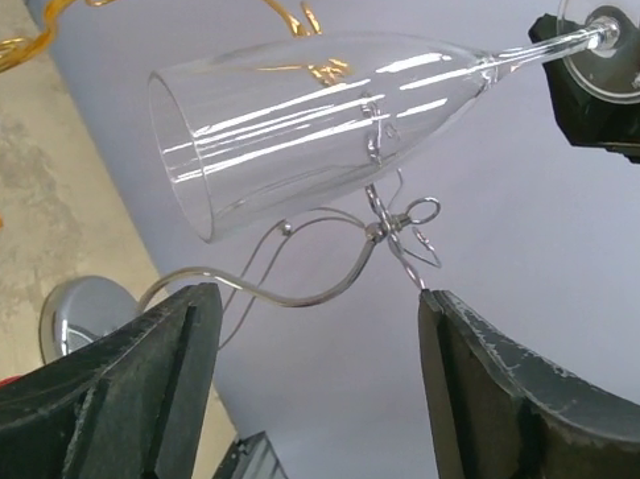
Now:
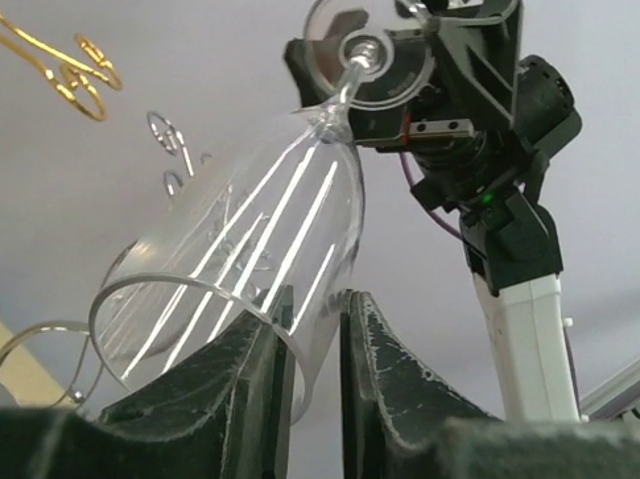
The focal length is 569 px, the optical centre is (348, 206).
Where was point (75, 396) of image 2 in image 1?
hidden
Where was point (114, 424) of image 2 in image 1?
on the gripper
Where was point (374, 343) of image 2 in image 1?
on the gripper
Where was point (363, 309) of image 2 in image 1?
on the gripper
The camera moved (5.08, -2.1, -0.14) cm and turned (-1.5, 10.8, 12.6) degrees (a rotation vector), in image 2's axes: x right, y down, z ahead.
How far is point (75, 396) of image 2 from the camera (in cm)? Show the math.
Match in image 1: hidden, so can't triangulate
Depth by eye ≈ 70.3 cm
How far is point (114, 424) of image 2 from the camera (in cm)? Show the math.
Match in image 1: it moves with the camera, so can't triangulate
Depth by eye ≈ 6.4 cm
